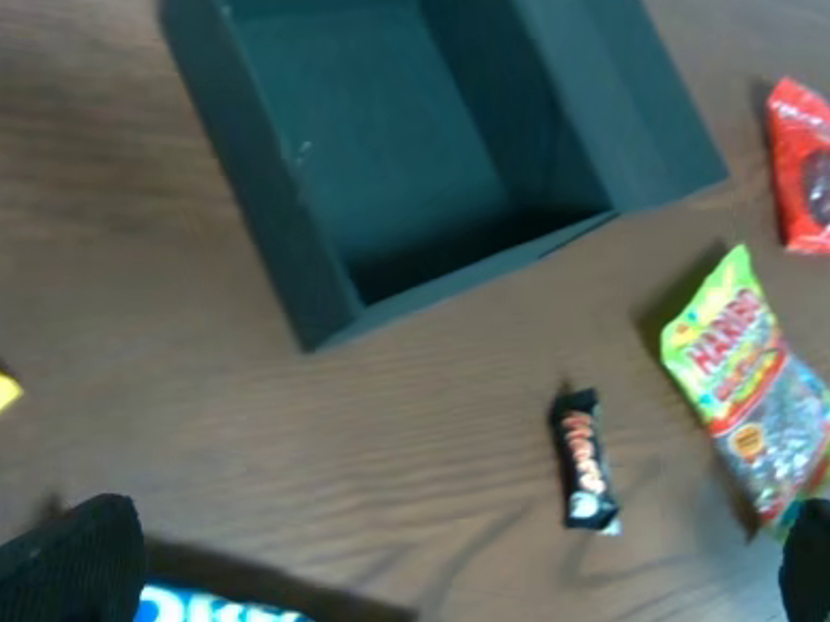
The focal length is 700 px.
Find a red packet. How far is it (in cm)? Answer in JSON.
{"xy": [818, 202], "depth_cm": 61.8}
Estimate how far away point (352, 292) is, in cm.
30.1
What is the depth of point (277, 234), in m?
0.343
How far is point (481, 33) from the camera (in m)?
0.438
